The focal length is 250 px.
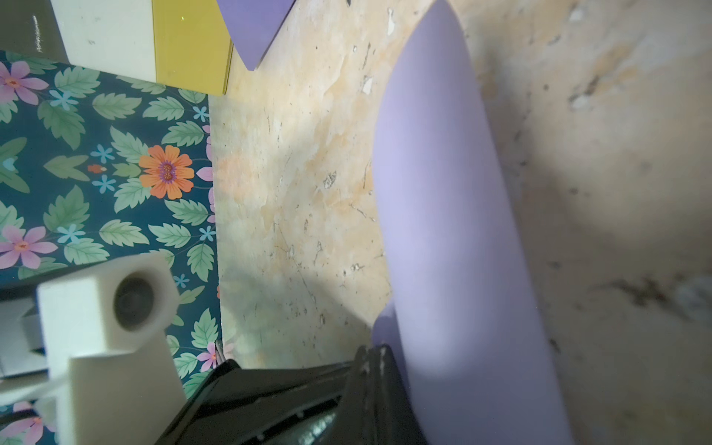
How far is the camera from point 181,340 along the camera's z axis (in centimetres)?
52.9

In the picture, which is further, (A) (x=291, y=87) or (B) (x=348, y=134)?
(A) (x=291, y=87)

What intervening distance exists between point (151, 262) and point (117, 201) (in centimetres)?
54.4

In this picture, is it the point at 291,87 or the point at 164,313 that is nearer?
the point at 164,313

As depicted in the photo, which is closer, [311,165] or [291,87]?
[311,165]

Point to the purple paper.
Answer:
(443, 193)

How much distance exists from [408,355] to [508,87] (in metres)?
0.08

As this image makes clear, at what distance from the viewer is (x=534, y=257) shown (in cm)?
6.7

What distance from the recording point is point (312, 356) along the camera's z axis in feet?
0.57

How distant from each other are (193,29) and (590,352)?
0.41m

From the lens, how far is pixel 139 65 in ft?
0.96

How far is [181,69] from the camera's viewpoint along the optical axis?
12.27 inches

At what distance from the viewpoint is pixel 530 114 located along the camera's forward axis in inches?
2.62

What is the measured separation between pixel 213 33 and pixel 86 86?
1.243 feet

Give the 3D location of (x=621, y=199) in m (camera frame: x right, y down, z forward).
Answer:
(0.055, -0.003, 0.054)

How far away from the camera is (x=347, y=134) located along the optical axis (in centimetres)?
13.1

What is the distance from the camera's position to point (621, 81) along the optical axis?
53 millimetres

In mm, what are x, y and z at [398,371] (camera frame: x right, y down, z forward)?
(10, 45, 78)
